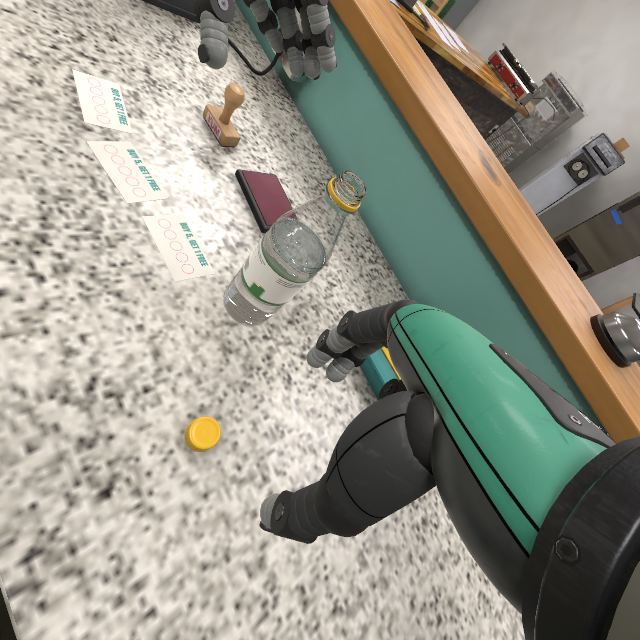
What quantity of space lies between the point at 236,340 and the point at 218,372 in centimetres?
4.5

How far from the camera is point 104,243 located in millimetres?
341

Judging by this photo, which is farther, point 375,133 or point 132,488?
point 375,133

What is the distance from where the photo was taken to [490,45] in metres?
5.018

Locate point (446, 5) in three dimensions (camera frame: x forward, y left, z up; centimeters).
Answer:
(489.9, -189.6, 471.4)

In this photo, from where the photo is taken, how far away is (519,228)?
0.523 m

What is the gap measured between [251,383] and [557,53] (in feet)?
21.481

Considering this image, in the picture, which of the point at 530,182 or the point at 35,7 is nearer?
the point at 35,7

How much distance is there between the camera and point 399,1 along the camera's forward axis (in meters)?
1.899

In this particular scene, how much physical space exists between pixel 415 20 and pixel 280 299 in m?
2.528

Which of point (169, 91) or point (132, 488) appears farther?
point (169, 91)

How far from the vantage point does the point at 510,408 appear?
0.253ft

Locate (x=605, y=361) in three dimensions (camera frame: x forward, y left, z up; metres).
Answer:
(0.478, -0.417, -0.061)

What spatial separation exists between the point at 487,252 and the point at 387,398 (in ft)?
1.631

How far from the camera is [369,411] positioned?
10.3cm

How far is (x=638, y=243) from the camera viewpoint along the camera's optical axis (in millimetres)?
3876

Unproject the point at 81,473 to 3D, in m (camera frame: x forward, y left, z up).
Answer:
(0.254, 0.186, -0.119)

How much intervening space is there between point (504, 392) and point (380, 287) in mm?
522

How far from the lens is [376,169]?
2.006ft

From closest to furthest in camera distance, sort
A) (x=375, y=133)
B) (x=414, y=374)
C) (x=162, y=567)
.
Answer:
(x=414, y=374), (x=162, y=567), (x=375, y=133)

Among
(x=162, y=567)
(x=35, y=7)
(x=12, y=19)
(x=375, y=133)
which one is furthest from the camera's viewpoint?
(x=375, y=133)

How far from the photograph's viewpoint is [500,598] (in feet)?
1.449

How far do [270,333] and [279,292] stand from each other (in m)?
0.095
